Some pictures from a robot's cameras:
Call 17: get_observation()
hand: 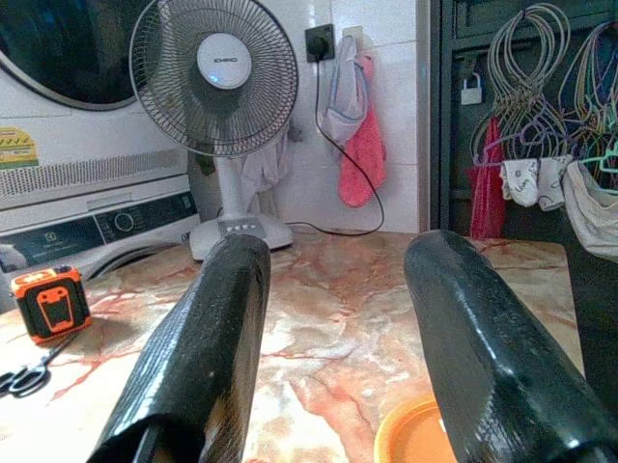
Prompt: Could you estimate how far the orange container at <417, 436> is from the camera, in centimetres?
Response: 28.4

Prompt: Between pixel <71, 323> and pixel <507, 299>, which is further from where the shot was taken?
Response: pixel <71, 323>

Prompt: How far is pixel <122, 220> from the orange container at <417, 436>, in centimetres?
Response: 95.0

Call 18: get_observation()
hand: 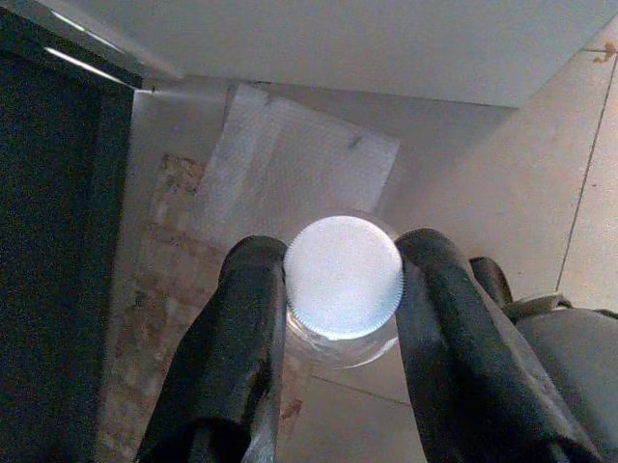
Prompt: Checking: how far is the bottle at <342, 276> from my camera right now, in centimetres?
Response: 9.1

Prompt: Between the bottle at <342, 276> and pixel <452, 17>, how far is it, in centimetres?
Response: 35.8

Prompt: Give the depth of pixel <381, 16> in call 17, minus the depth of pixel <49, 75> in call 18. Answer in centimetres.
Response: 35.8

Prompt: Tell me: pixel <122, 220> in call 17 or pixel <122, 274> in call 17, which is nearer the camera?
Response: pixel <122, 274> in call 17

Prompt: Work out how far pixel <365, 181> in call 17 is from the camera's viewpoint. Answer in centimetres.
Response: 97.8

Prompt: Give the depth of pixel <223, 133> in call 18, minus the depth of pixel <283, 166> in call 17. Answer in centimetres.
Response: -42.7

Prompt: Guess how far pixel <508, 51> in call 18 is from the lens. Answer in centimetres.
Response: 39.8

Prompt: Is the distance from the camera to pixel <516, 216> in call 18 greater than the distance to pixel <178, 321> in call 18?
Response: No

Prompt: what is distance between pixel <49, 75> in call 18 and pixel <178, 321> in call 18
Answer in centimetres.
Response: 47.0

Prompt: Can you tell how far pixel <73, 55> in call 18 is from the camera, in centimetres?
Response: 57.8

